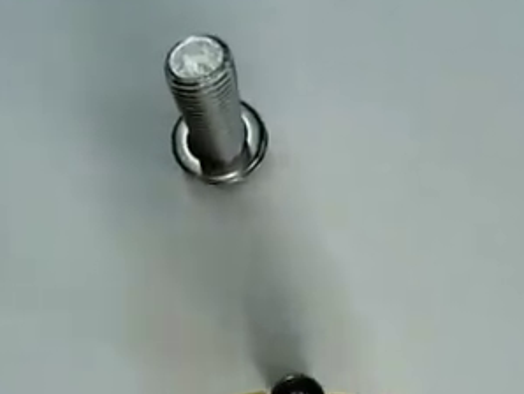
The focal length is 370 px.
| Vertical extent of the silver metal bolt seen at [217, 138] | 7 cm |
